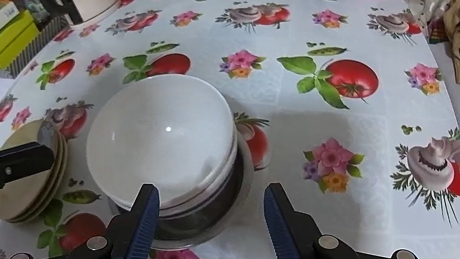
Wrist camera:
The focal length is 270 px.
Q1. Set the gripper width for the white bowl @ x=164, y=131: how wide is it? I need it in centimetres. No need to be exact.
A1. 11 cm

Q2. Distance of the white bowl @ x=164, y=131 from the lens? I need it in centimetres. No need to be exact.
A2. 21 cm

